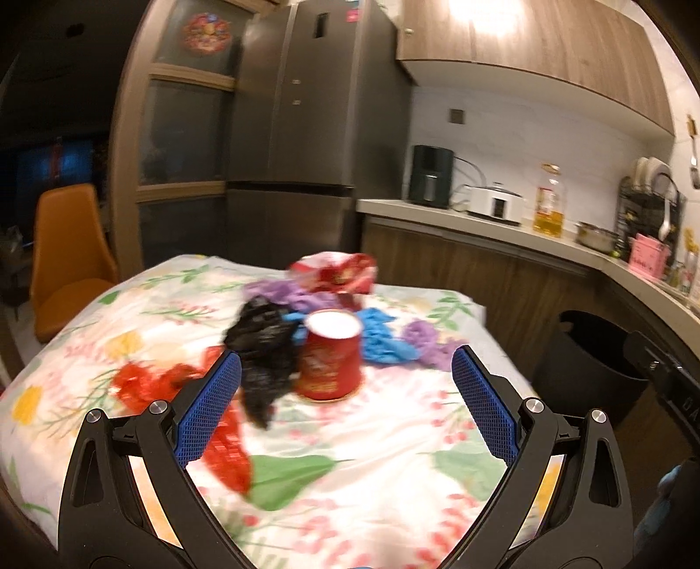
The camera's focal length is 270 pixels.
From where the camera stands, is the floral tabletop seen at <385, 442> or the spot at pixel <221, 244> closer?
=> the floral tabletop seen at <385, 442>
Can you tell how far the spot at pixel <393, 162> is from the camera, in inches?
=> around 49.2 in
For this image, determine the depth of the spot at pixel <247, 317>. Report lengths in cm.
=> around 26.0 cm
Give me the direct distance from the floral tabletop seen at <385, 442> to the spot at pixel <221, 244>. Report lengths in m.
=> around 1.421 m
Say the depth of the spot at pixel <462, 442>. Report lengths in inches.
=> around 8.3 in
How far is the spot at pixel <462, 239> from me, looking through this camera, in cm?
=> around 88.6 cm
